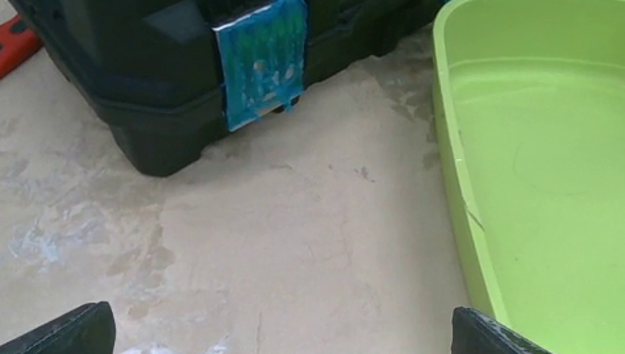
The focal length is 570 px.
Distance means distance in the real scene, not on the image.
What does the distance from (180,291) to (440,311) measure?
0.191m

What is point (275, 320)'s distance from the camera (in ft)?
1.312

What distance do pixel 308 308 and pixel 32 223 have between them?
216 millimetres

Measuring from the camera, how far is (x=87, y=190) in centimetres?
44.0

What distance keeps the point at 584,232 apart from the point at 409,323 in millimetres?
175

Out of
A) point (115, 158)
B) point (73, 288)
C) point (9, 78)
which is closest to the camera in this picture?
point (73, 288)

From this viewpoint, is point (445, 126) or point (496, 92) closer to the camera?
point (445, 126)

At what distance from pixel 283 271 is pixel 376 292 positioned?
7.2 centimetres

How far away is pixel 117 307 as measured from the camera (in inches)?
15.44

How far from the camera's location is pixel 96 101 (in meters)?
0.354

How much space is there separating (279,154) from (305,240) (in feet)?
0.267

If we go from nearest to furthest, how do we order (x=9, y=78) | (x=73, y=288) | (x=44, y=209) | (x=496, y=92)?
(x=73, y=288) → (x=44, y=209) → (x=9, y=78) → (x=496, y=92)

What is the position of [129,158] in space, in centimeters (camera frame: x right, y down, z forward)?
(-14.4, -1.4, 44.7)

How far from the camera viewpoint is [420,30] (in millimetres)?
575

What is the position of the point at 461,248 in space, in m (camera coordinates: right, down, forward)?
(0.104, 0.050, 0.397)

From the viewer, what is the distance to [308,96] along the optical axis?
0.514 m

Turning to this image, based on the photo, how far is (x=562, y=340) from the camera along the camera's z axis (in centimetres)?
41.3

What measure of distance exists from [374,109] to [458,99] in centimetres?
8.1

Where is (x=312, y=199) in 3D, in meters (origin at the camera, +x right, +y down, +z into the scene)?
(0.000, 0.019, 0.457)

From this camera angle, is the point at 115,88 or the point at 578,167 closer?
the point at 115,88

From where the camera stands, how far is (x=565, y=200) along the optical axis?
48.3cm

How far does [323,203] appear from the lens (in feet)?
1.497

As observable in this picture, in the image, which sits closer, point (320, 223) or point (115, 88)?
point (115, 88)
